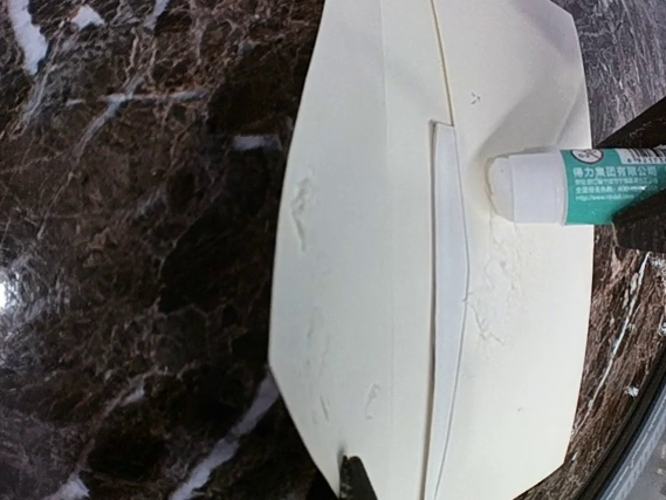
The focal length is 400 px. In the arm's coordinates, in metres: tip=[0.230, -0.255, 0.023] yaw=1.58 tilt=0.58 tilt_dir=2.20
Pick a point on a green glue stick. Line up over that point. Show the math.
Green glue stick: at (569, 185)
Spot straight below the gripper: (323, 455)
Error right in the picture ≈ 0.064 m
Error up in the picture ≈ 0.073 m
Picture right, in the arm's axes = (cos(yaw), sin(yaw)) = (cos(1.58), sin(1.58)) = (-0.009, 1.000)
Picture up, in the arm's axes = (-sin(yaw), cos(yaw)) = (-1.000, -0.009)
Move = error right × picture right + error up × picture up = 0.064 × (-0.009, 1.000) + 0.073 × (-1.000, -0.009) = (-0.074, 0.063) m
Goal = tip + move = (0.230, -0.255) + (-0.074, 0.063) = (0.156, -0.192) m
Distance to move = √((-0.074)² + 0.063²) = 0.097 m
Lined up before the move (within 0.02 m)? 0.097 ≥ 0.02, so no
